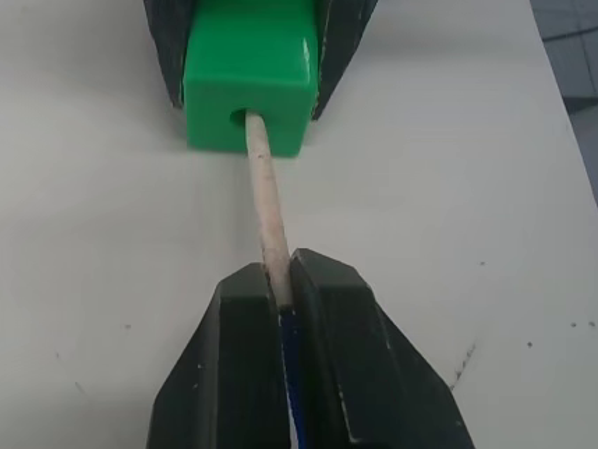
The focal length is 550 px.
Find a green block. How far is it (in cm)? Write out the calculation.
Position in the image: (251, 59)
Edges: (185, 63), (317, 73)
Apparent size = √((317 - 185)² + (73 - 63)²) = 132 px
Real size ≈ 2.8 cm
Depth = focal length × real size / apparent size = 550 × 2.8 / 132 = 11.7 cm
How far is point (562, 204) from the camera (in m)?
0.135
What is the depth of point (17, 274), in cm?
12.3
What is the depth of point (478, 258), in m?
0.128
